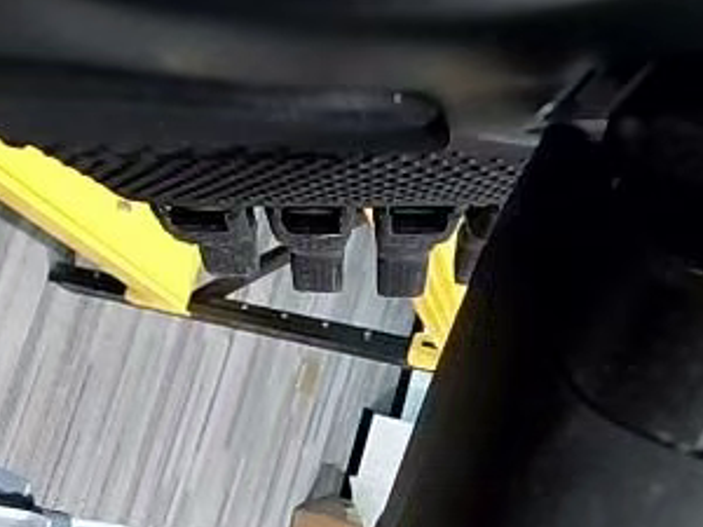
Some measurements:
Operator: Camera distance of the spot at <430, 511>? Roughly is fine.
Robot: 6 centimetres
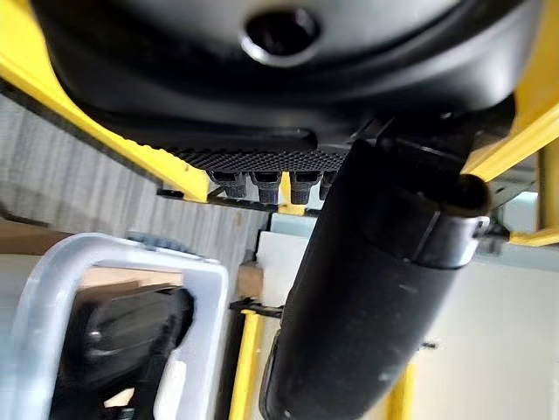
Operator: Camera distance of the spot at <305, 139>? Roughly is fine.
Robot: 6 centimetres
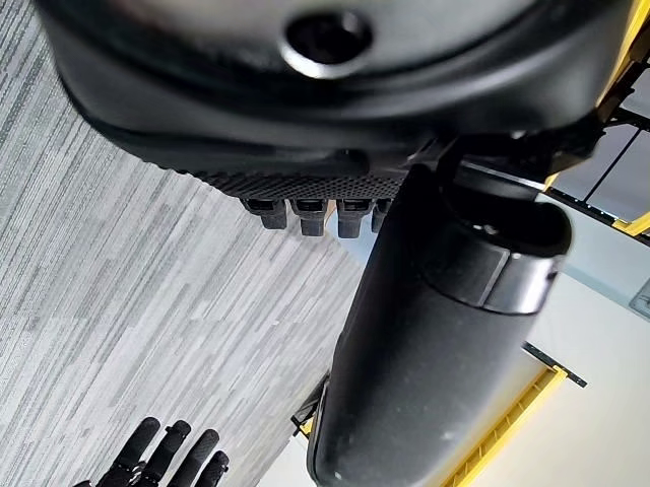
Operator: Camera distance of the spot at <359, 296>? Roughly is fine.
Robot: 7 centimetres
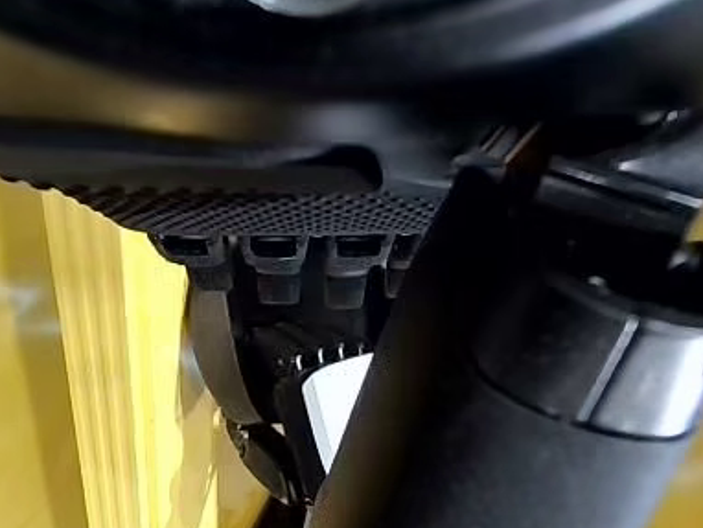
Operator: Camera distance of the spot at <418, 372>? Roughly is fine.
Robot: 7 centimetres
